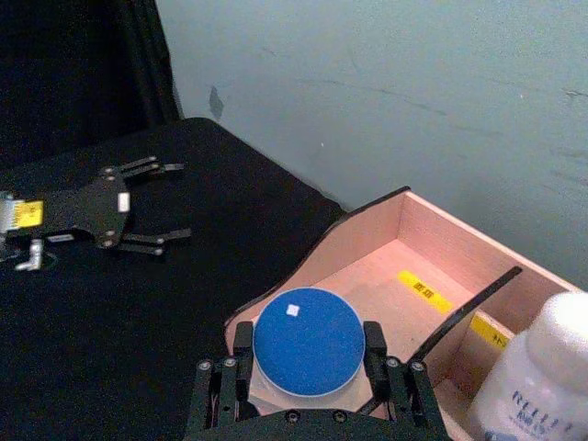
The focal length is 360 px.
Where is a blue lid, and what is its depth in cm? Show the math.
Location: (323, 360)
Edges: (254, 342), (364, 342)
Span in the image = 364 - 254 = 110 px
Actual span ≈ 4.6 cm
Distance from the camera = focal length × actual span / span in the image = 360 × 4.6 / 110 = 15.1 cm
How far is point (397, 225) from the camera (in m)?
0.336
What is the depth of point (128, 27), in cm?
76.8
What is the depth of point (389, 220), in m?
0.323
